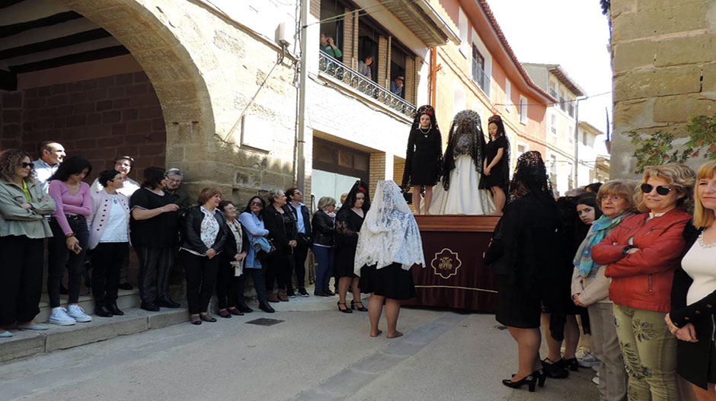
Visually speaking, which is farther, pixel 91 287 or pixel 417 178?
pixel 417 178

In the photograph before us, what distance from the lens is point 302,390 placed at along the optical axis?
358cm

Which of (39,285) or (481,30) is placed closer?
(39,285)

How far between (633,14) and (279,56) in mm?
5127

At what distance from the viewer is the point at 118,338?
16.3 feet

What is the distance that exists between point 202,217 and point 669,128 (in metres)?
4.63

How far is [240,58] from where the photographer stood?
6969 millimetres

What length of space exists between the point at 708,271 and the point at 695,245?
161 millimetres

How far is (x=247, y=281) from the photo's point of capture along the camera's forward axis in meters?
7.16

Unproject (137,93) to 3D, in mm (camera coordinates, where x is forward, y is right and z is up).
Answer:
(8508, -3708, 1793)

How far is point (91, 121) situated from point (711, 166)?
9.21 meters

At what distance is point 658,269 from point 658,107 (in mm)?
1898

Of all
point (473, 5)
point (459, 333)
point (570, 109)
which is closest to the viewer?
point (459, 333)

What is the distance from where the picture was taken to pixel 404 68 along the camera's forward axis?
1320cm

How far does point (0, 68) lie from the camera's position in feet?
30.8

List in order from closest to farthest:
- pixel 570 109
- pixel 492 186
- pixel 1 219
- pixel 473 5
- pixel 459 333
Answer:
pixel 1 219, pixel 459 333, pixel 492 186, pixel 473 5, pixel 570 109

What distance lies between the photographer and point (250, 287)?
23.7 feet

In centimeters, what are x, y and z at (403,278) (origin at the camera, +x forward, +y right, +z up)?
(512, 46, -79)

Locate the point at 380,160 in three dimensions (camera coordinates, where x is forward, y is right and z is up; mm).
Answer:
(11906, 529, 932)

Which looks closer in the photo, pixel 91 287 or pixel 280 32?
pixel 91 287

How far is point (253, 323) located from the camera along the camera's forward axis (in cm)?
579

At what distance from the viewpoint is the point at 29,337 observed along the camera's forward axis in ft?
13.8

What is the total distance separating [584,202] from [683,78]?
1.20 m
